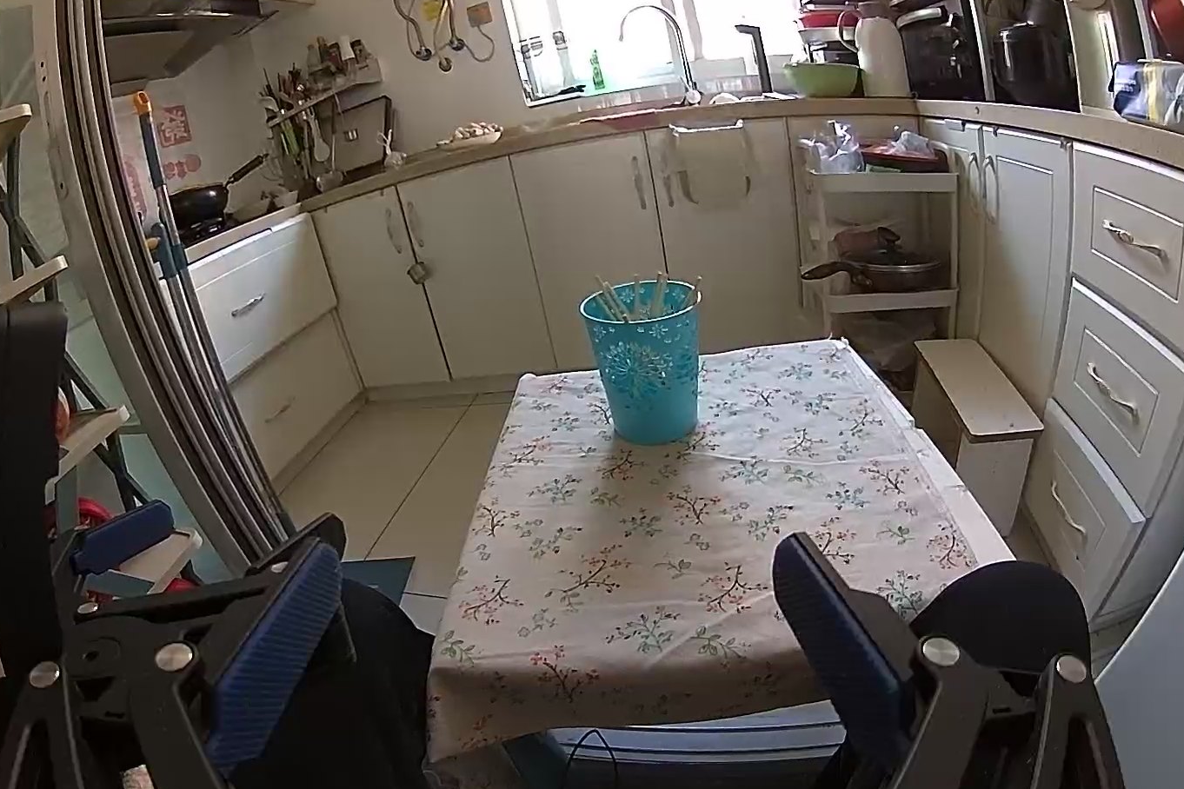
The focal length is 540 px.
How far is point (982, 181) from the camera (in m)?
0.78
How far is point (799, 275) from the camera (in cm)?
132.9
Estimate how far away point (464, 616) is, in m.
0.43
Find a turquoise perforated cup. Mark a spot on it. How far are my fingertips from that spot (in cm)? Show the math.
Where the fingertips would meet: at (562, 542), depth: about 12.9 cm
Turquoise perforated cup: at (644, 360), depth: about 55.2 cm
Forward = object depth - fingertip depth = 55.2 - 12.9 = 42.3 cm
Right of the fingertips: about 8.9 cm
Down from the fingertips: about -7.3 cm
Straight-line distance = sqrt(forward^2 + right^2 + down^2) = sqrt(42.3^2 + 8.9^2 + (-7.3)^2) = 43.8 cm
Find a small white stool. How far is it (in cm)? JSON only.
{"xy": [980, 410], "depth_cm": 74.8}
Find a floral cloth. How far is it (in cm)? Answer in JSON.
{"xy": [686, 549], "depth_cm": 45.2}
